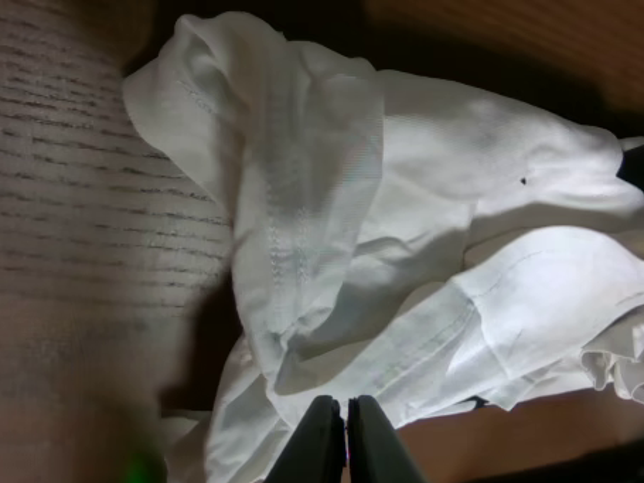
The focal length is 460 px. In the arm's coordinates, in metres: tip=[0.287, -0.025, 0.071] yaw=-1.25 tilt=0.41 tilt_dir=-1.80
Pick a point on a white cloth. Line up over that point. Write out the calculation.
White cloth: at (460, 269)
Spot straight below the gripper: (290, 292)
Error right in the picture ≈ 0.065 m
Error up in the picture ≈ -0.020 m (measured in the arm's xy plane; from this camera angle, the point appears above the landing spot)
Picture right, in the arm's axes = (cos(yaw), sin(yaw)) = (cos(-1.25), sin(-1.25)) = (0.315, -0.949)
Picture up, in the arm's axes = (-sin(yaw), cos(yaw)) = (0.949, 0.315)
Move = error right × picture right + error up × picture up = 0.065 × (0.315, -0.949) + (-0.020) × (0.949, 0.315) = (0.001, -0.068) m
New position = tip + move = (0.287, -0.025) + (0.001, -0.068) = (0.288, -0.093) m
Distance to move = √(0.001² + (-0.068)²) = 0.068 m
Lined up before moving (within 0.02 m)? 0.068 ≥ 0.02, so no
